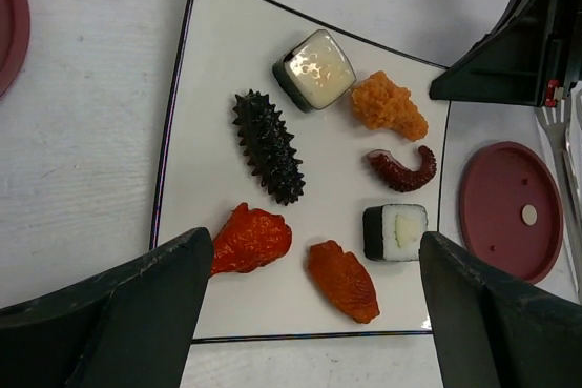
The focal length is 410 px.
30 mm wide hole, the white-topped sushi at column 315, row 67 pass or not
No.
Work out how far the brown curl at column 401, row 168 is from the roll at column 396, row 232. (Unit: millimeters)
approx 53 mm
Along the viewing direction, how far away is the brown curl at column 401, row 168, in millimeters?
316 mm from the camera.
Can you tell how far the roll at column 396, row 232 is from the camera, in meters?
The camera is 0.292 m from the roll at column 396, row 232.
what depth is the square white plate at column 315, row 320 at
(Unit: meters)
I'd say 0.288 m.
